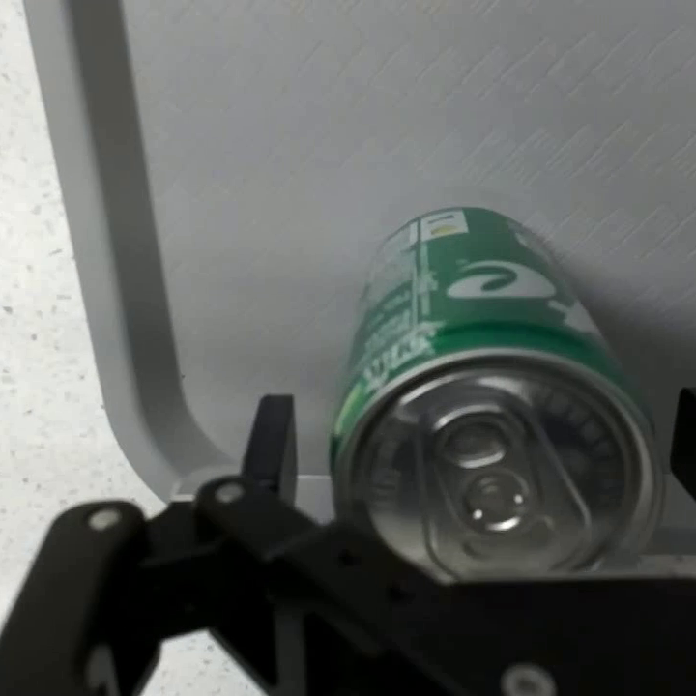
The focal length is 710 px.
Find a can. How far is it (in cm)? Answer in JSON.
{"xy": [498, 475], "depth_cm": 11.5}
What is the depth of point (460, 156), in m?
0.198
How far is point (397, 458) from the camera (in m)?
0.117
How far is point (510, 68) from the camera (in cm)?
18.9
